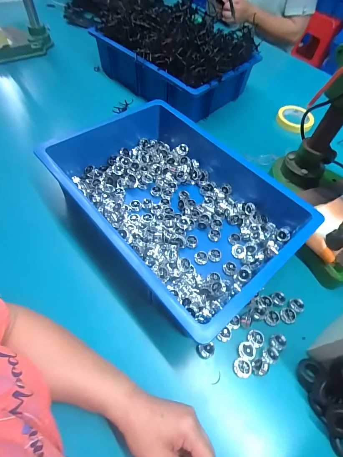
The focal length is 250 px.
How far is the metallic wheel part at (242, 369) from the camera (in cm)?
36.5
